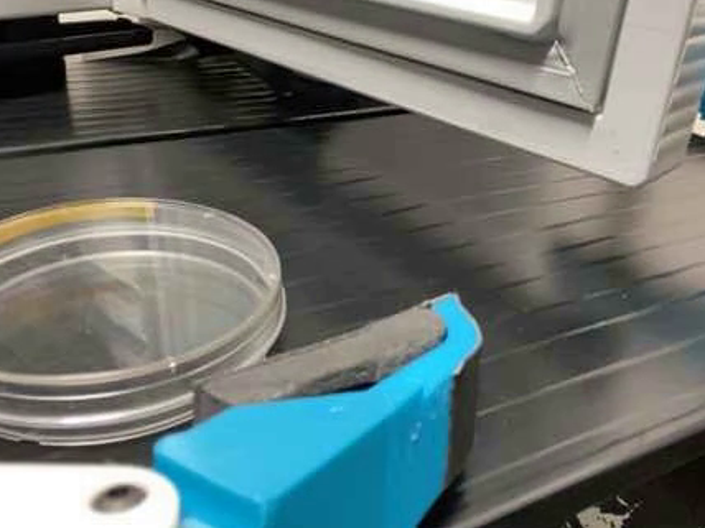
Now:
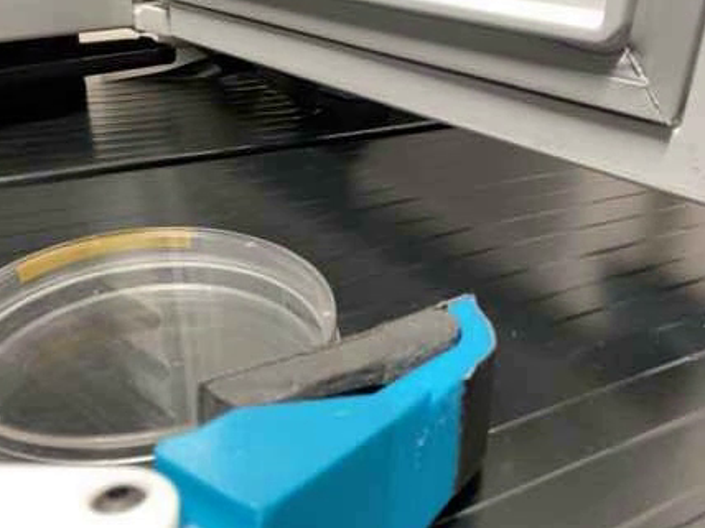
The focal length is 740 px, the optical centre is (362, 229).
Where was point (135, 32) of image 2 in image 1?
[113, 13]
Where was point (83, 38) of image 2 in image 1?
[62, 18]
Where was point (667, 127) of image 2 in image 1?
[591, 114]
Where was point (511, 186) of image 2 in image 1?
[465, 168]
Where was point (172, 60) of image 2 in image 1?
[149, 41]
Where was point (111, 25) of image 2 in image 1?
[89, 6]
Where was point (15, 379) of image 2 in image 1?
out of view
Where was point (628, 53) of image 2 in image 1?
[557, 45]
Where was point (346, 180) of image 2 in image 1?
[312, 159]
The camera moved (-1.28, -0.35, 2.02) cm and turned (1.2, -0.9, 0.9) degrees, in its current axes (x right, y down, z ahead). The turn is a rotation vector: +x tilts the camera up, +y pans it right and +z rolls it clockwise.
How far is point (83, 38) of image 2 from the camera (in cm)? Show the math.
Same point in image 1: (62, 18)
Lens distortion: small
Corrected for the turn = (62, 18) rotated by (-1.2, 0.9, -0.9) degrees = (74, 40)
Shift in x = 74 - 83 = -9 px, too small to triangulate
Estimated depth ≈ 43.3 cm
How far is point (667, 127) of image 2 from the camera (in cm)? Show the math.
Same point in image 1: (591, 114)
Lens distortion: small
Corrected for the turn = (591, 114) rotated by (-1.2, 0.9, -0.9) degrees = (601, 126)
Shift in x = 601 - 667 = -66 px
Pixels from centre = 601 - 362 = 239 px
Depth = (focal length × move right - pixels from centre × move ahead) / shift = (740 × (-1.28) - 239 × 2.02) / (-66) = (-947.2 - 482.78) / (-66) = -1429.98 / (-66) = 21.7 cm
